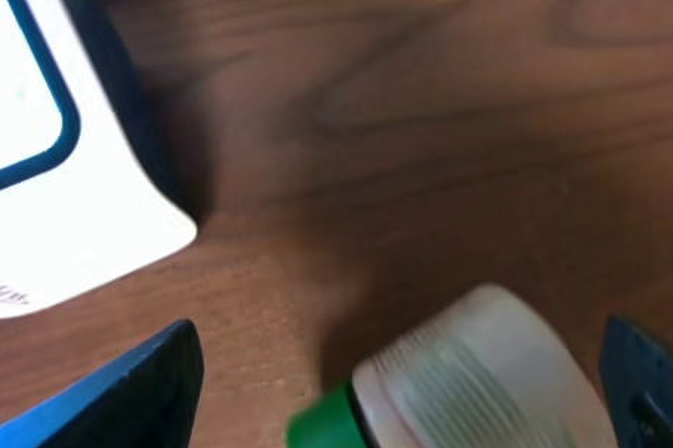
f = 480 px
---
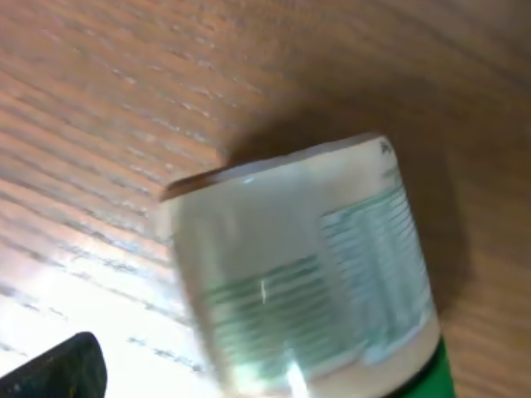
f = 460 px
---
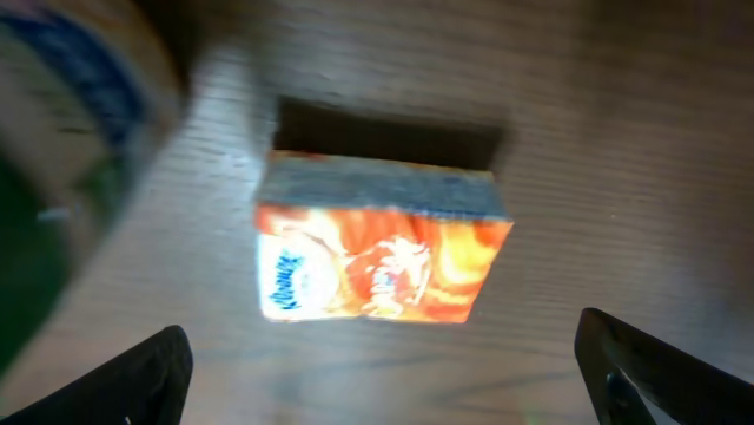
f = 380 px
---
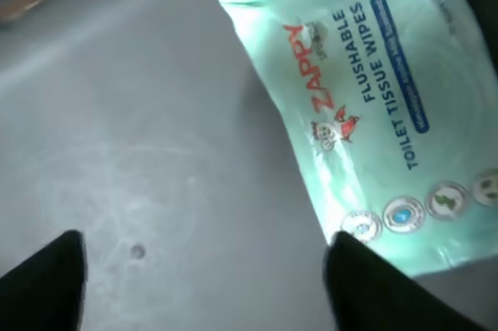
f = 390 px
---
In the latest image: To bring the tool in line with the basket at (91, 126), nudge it left.
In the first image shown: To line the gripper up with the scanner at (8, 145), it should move 11.4 centimetres left and 2.4 centimetres up.
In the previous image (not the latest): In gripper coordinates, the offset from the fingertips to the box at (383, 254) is 0.3 centimetres right, 1.4 centimetres up and 2.3 centimetres forward.
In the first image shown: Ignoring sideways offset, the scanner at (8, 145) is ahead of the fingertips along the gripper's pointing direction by 6.0 centimetres.
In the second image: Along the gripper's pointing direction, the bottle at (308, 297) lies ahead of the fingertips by 1.2 centimetres.
